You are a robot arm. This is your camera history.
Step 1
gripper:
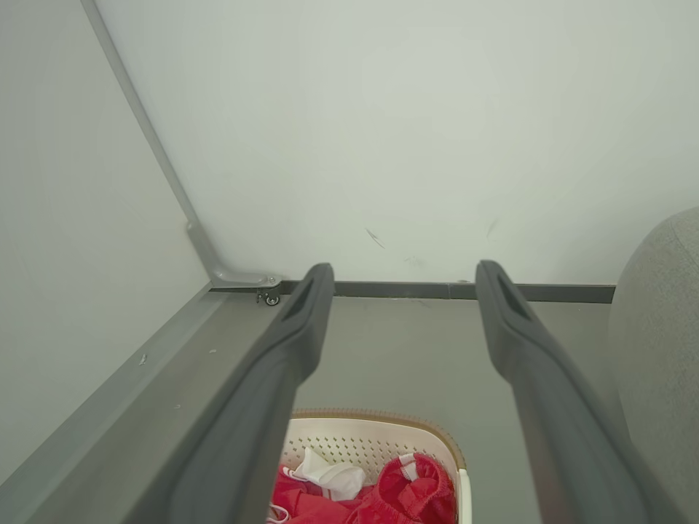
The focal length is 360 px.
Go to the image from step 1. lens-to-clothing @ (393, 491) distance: 0.45 metres
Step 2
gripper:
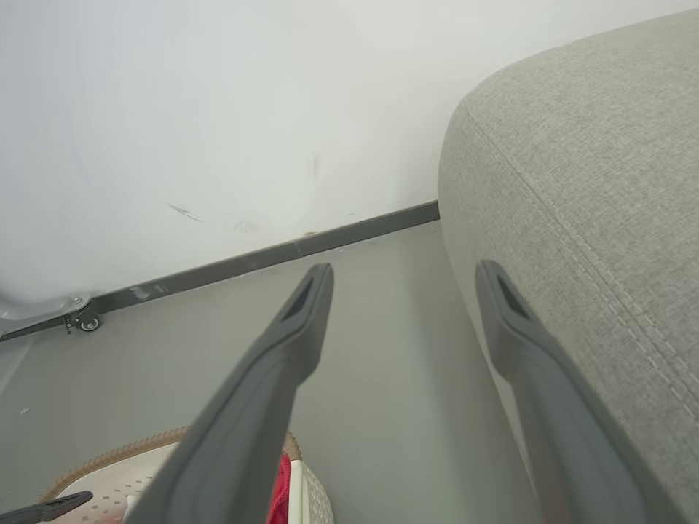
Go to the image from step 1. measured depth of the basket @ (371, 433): 0.49 metres
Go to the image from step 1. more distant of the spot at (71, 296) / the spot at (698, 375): the spot at (71, 296)
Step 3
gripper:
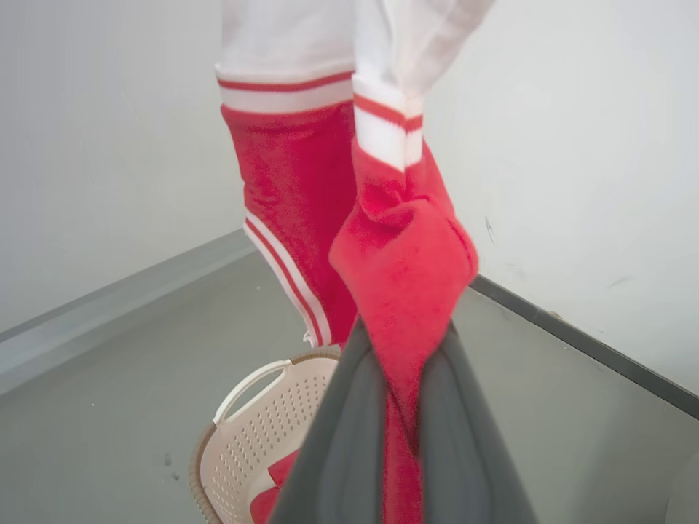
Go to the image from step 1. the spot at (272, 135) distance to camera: 0.78 metres
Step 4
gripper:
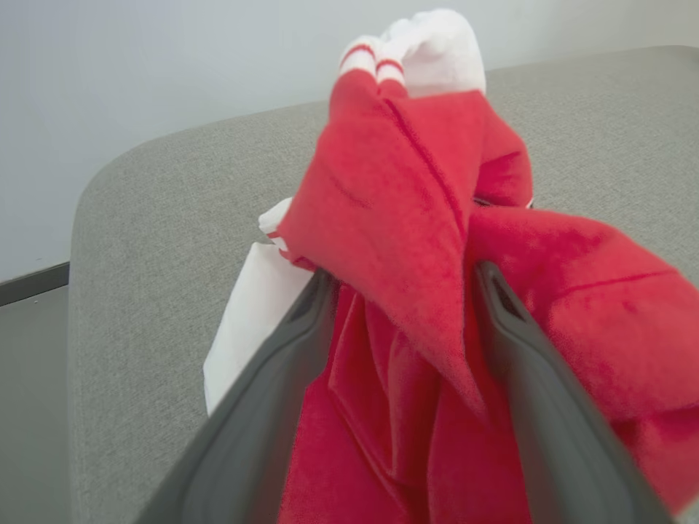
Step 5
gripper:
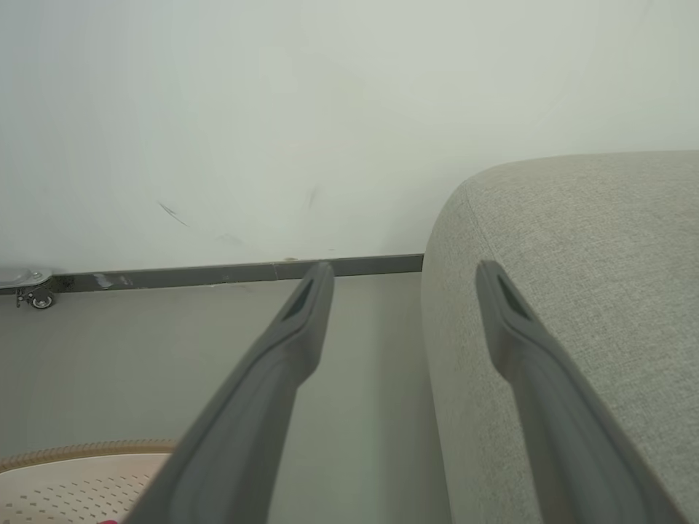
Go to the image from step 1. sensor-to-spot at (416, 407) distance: 0.64 metres
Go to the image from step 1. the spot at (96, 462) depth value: 0.73 metres
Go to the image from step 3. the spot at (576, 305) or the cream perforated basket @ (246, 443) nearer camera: the cream perforated basket @ (246, 443)
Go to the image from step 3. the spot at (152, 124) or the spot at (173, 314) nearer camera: the spot at (152, 124)
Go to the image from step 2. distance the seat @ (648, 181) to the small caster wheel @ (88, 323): 0.98 metres
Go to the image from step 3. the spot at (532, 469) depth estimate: 0.54 metres
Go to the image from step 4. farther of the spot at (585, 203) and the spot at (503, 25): the spot at (503, 25)
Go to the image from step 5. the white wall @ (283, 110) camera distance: 0.58 metres
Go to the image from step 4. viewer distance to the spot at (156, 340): 0.20 metres
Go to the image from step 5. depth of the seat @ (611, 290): 0.20 metres
